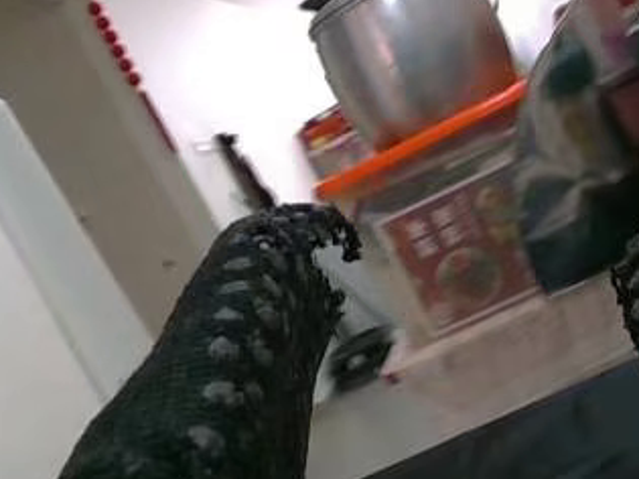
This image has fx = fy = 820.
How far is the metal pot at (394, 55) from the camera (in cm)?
121.0
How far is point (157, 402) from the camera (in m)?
0.06
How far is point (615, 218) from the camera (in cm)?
109.3
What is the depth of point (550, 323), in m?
1.10
